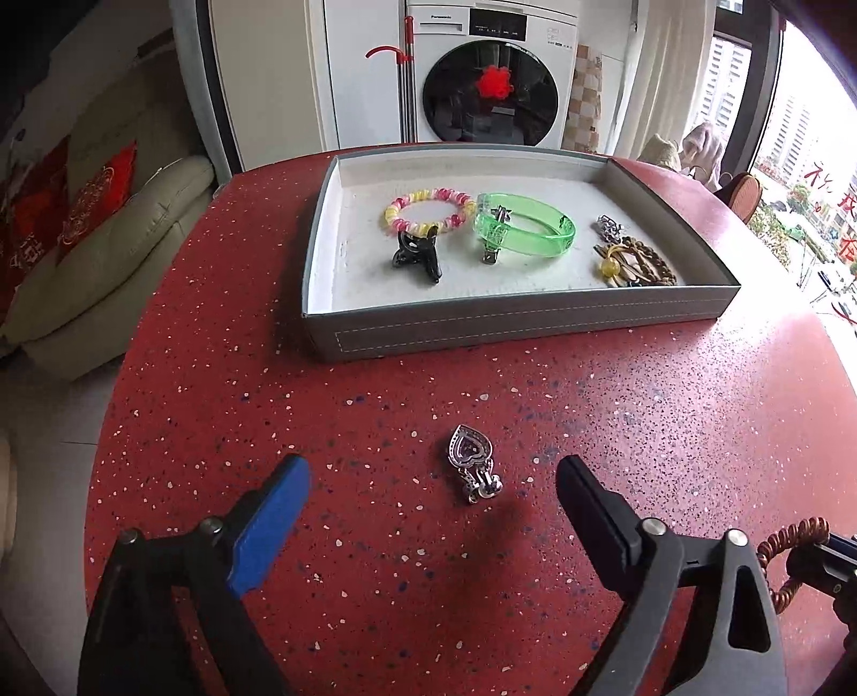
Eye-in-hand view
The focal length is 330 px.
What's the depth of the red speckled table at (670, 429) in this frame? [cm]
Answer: The red speckled table at (670, 429) sits about 14.2 cm away.
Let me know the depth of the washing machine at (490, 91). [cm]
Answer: Around 84.8 cm.
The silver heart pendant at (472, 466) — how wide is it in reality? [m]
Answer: Roughly 0.017 m.
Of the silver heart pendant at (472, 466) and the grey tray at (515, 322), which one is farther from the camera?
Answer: My answer is the grey tray.
